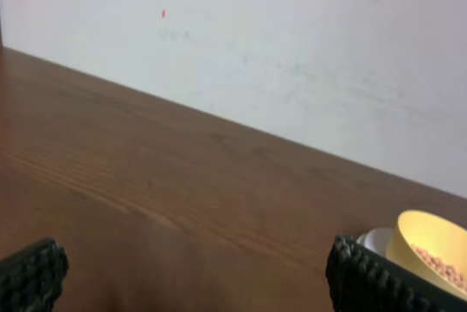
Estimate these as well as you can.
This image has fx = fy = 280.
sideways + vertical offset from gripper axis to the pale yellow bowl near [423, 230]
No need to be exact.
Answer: 27 centimeters to the right / 15 centimeters down
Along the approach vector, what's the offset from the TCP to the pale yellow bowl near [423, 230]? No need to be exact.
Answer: 19 centimeters
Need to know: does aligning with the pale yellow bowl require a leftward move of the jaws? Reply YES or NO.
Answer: NO
